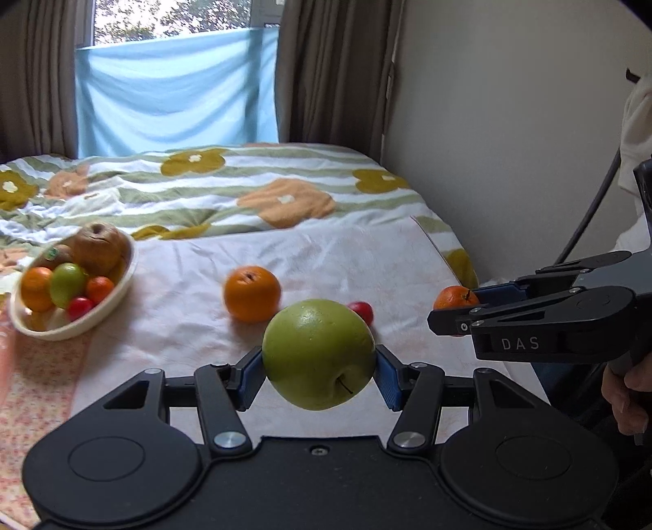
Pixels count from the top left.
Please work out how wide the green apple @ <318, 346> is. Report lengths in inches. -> 2.0 in
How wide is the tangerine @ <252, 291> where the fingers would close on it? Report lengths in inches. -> 2.3 in
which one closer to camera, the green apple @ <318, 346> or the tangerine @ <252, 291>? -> The green apple
